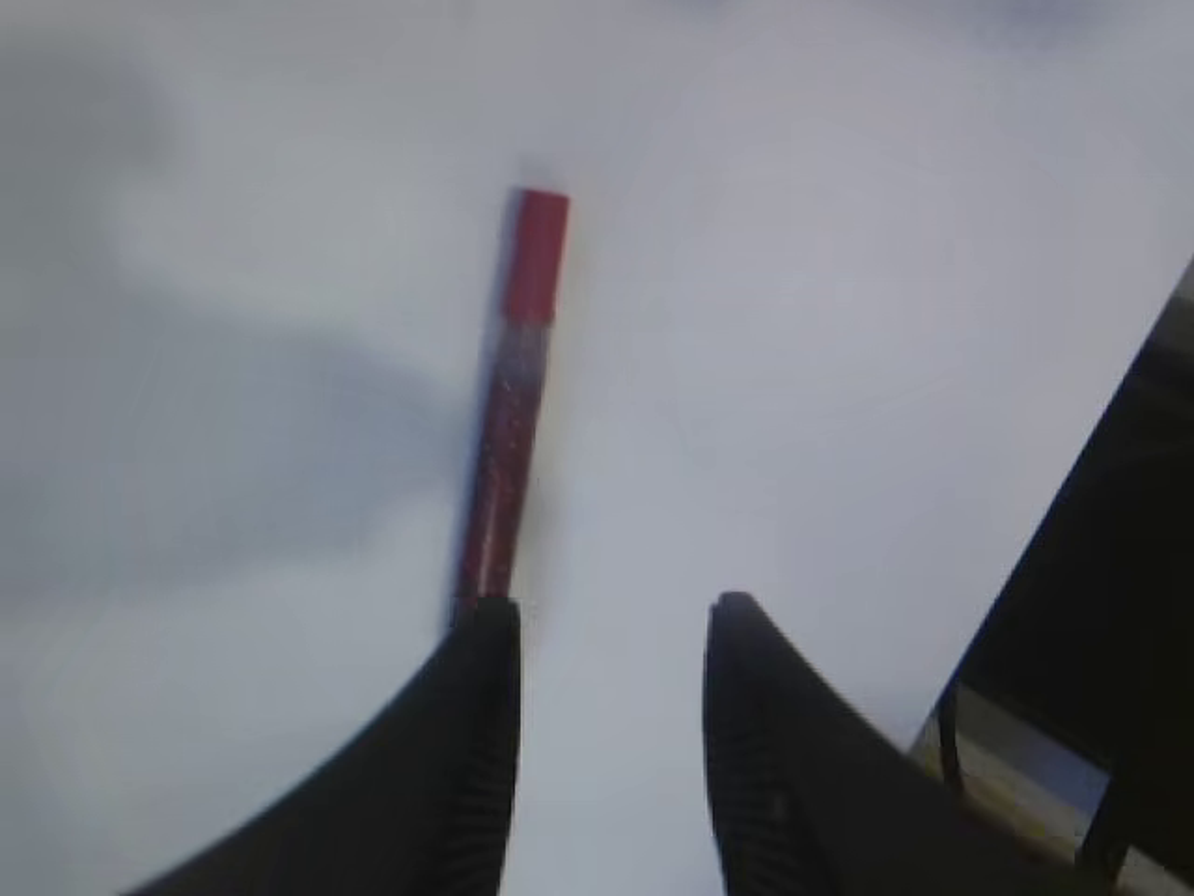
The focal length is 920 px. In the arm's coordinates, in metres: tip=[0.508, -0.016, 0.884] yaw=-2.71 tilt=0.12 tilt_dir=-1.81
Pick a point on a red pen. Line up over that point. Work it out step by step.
Red pen: pixel (528, 307)
Where the gripper would land: (576, 414)
Offset right in the picture ≈ -0.012 m
Offset up in the picture ≈ 0.030 m
Picture right, in the arm's axes = (cos(yaw), sin(yaw)) = (cos(-2.71), sin(-2.71)) = (-0.908, -0.418)
Picture up, in the arm's axes = (-sin(yaw), cos(yaw)) = (0.418, -0.908)
Move = offset right × picture right + offset up × picture up = -0.012 × (-0.908, -0.418) + 0.030 × (0.418, -0.908) = (0.023, -0.022) m
New position = tip + move = (0.508, -0.016) + (0.023, -0.022) = (0.531, -0.038) m
Length of the move = √(0.023² + (-0.022)²) = 0.032 m
Lined up before moving (within 0.02 m)? 0.032 ≥ 0.02, so no
